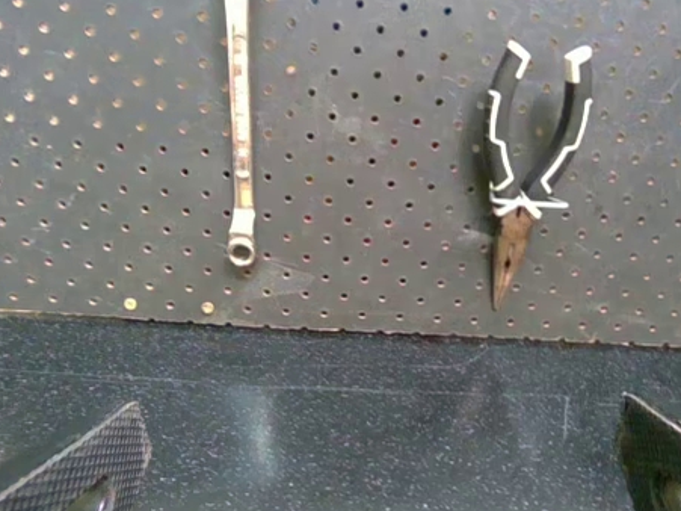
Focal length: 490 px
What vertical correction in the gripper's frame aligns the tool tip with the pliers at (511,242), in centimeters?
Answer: 6.4cm down.
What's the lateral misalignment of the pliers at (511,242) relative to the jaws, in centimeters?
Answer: 7.6cm right.
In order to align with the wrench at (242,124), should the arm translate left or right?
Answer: Left.
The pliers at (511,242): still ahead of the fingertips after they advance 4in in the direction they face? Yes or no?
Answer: Yes.
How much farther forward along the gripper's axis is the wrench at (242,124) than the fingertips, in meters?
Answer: Approx. 0.214m.
